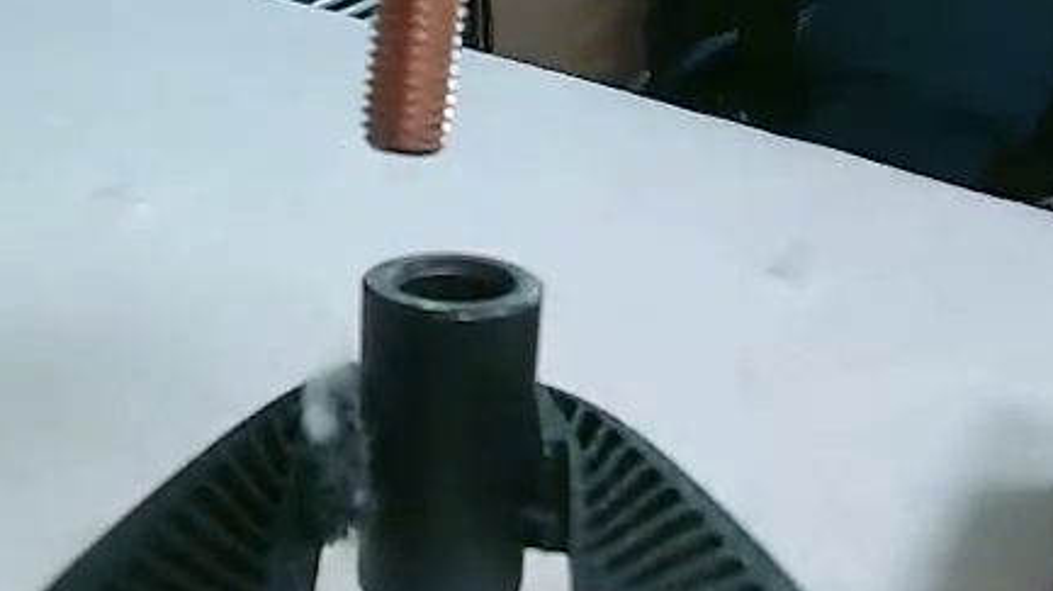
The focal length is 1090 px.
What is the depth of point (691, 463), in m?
0.290
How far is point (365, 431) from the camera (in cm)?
12.1
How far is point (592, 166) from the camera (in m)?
0.422
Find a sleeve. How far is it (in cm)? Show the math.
Location: (451, 349)
Opposite edges: (362, 438), (539, 441)
Size in pixels = sqrt((539 - 362)^2 + (441 - 438)^2) = 177 px
Actual size: about 2.0 cm
Depth = focal length * actual size / size in pixels = 1090 * 2.0 / 177 = 12.3 cm
